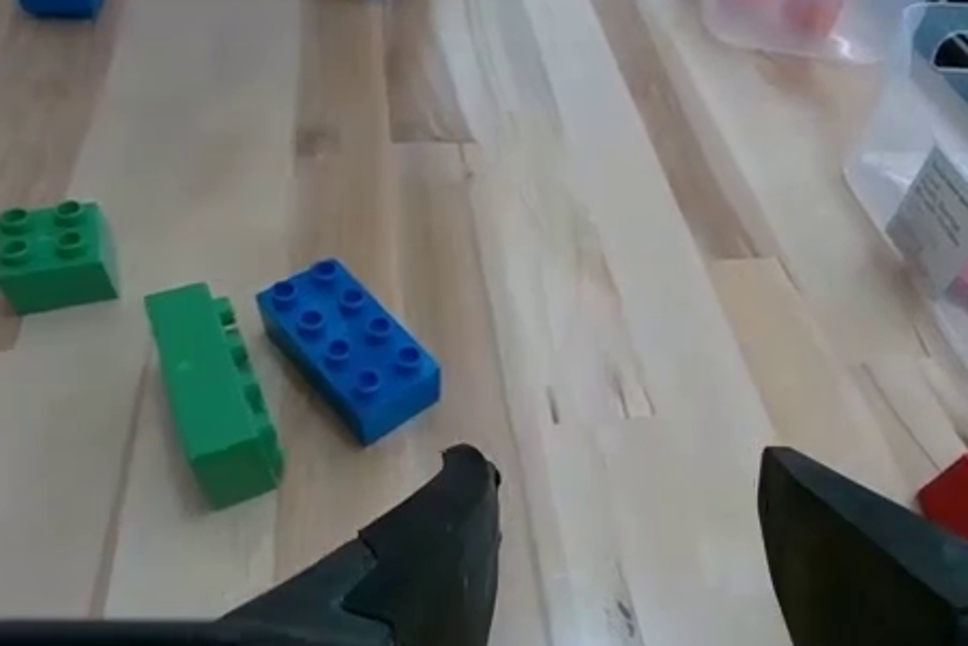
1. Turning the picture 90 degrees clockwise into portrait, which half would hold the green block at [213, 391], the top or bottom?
top
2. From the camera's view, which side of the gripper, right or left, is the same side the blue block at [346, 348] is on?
left
